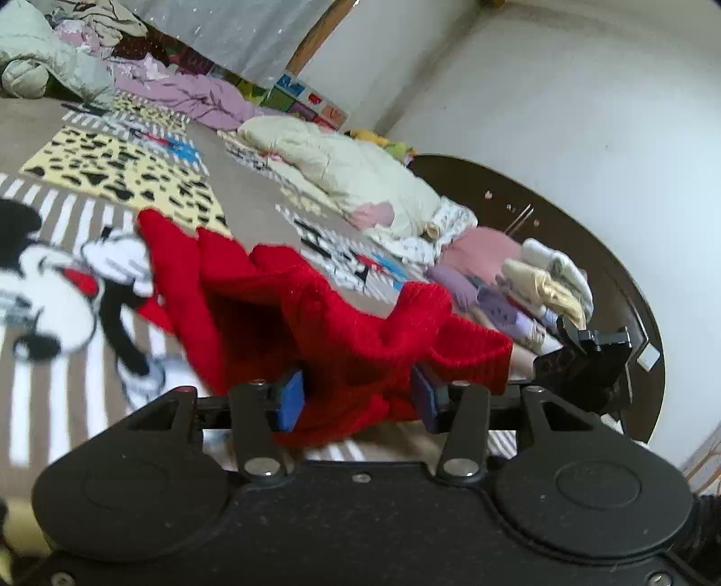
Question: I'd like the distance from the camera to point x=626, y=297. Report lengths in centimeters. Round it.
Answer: Somewhere near 99 cm.

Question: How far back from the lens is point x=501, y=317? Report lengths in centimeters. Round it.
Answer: 69 cm or so.

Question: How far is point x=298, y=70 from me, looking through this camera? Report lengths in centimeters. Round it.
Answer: Approximately 154 cm.

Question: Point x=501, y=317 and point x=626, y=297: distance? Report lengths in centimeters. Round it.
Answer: The distance is about 76 cm.

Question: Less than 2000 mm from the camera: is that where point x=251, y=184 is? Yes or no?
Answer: Yes

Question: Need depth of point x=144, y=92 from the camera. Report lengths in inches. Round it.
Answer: I'd say 33 in.

